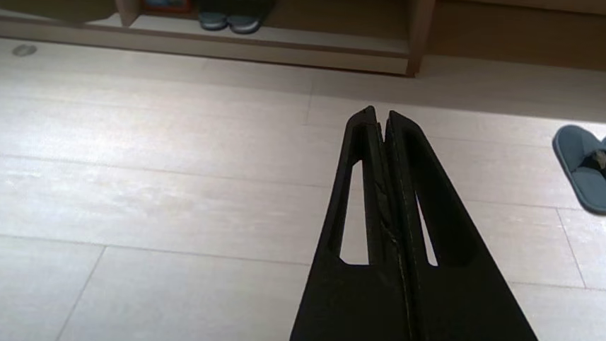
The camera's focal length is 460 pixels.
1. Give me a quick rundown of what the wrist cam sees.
A black two-finger gripper points out over a pale floor with plank or tile seams. A low wooden shelf unit runs along the top with a pair of grey slippers in it, and more grey-blue footwear sits on the floor at the right edge.
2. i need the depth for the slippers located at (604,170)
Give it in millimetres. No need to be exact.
1002 mm
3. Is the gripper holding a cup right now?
No, no cup in it.
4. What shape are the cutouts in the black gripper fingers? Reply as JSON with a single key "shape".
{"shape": "tapered, narrowing toward the tips"}
